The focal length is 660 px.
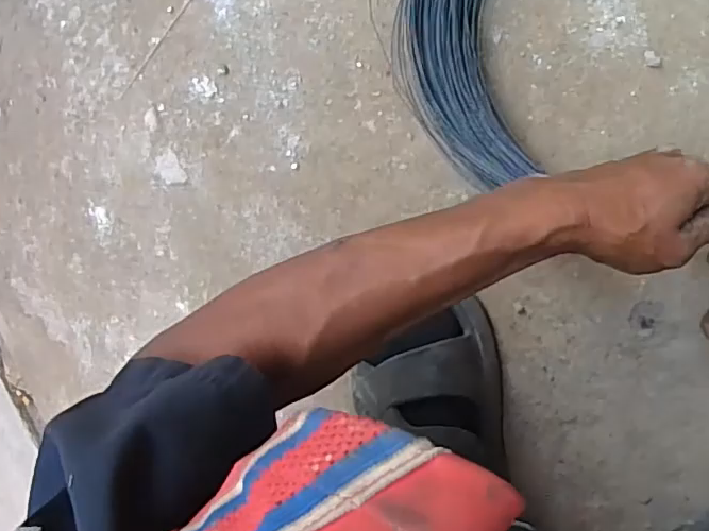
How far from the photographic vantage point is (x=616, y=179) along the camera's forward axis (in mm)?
308

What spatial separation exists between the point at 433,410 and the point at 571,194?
206 mm

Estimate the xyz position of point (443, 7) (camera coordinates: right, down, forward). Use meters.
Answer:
(0.057, -0.178, 0.426)

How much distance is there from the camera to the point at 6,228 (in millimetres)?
644

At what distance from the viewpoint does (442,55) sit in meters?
0.436

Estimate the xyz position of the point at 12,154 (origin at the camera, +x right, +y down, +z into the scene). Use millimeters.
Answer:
(-368, -112, 624)

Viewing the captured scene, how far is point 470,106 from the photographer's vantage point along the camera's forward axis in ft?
1.463

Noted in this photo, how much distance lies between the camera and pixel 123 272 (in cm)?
59.7

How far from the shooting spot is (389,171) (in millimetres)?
490

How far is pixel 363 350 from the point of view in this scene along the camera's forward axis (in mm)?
323

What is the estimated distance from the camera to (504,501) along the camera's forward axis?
0.425ft

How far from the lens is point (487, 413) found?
48.1 cm

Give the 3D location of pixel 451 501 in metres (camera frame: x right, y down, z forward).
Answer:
(0.019, 0.048, 0.127)

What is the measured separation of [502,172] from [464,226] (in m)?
0.149
